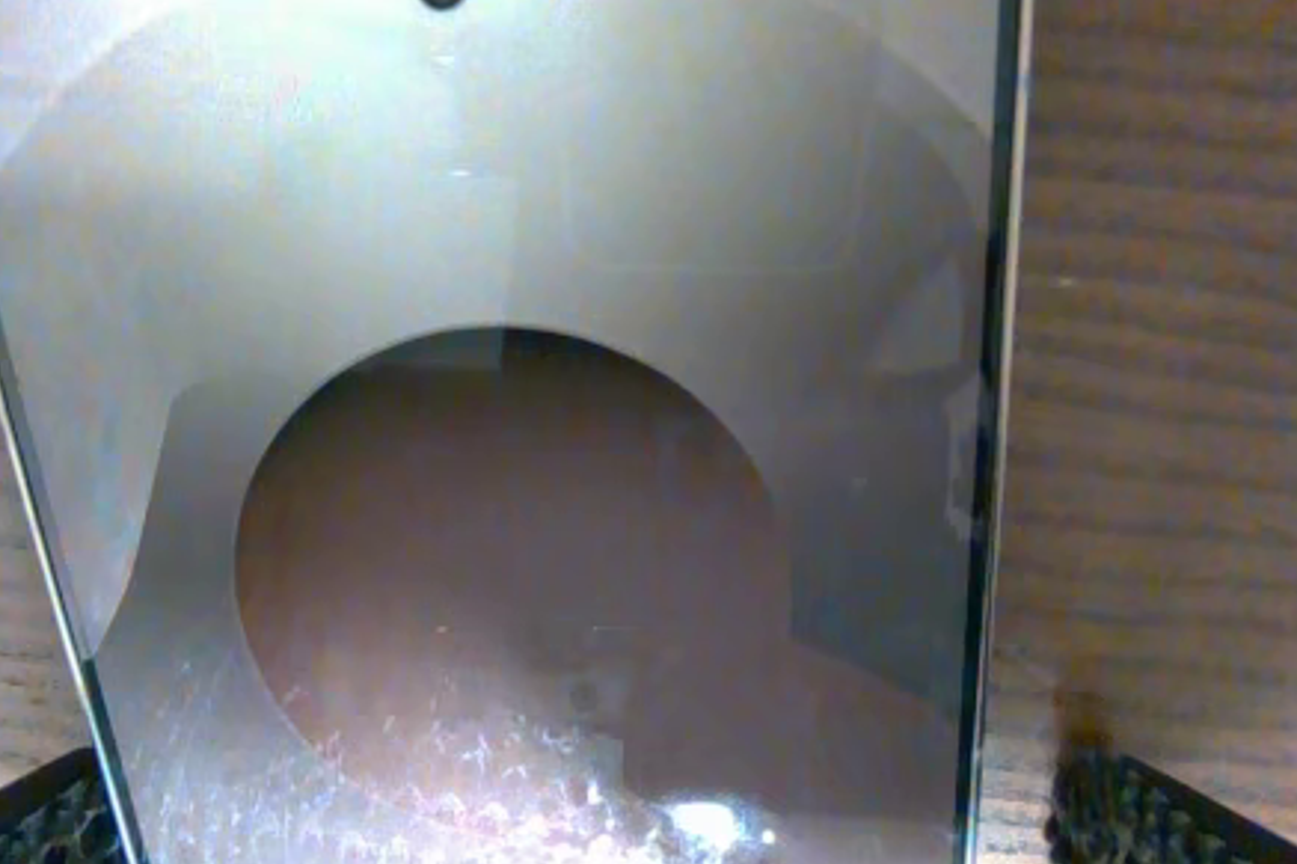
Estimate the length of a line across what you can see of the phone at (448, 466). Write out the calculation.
Physical size ≈ 8.3 cm
Edge pixels: (16, 466), (998, 466)
Apparent size = 998 - 16 = 982 px
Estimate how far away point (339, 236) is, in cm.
7.4
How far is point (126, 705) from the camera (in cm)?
8.7
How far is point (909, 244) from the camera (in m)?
0.07
